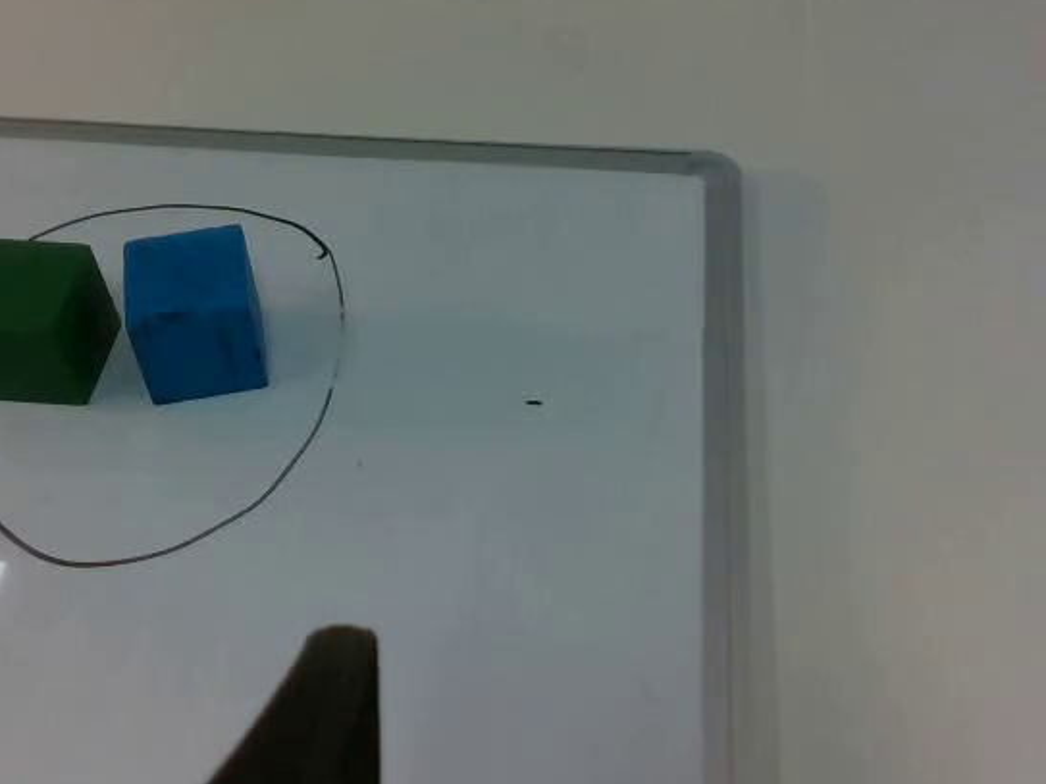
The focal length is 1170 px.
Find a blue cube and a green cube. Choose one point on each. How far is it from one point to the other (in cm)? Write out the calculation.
Blue cube: pixel (191, 295), depth ≈ 46.6 cm
Green cube: pixel (26, 320), depth ≈ 46.5 cm
Gap in the image plane ≈ 6.5 cm
Depth gap = 46.6 - 46.5 = 0.1 cm
Straight-line distance = sqrt(gap in the image plane^2 + depth gap^2) = sqrt(6.5^2 + 0.1^2) = 6.5 cm
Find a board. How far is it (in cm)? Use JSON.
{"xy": [503, 501], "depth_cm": 45.9}
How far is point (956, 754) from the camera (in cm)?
38.8
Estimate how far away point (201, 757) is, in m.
0.397
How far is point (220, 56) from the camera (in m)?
0.681
